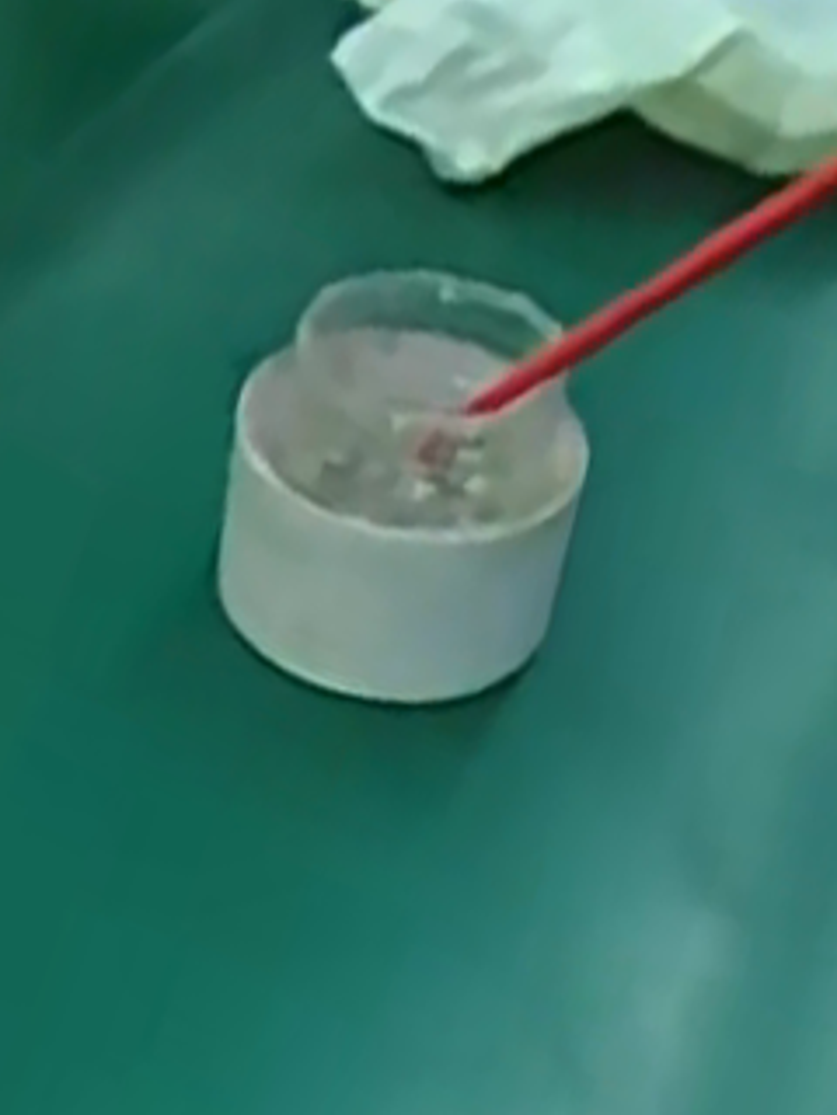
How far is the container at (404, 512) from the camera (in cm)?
56.7
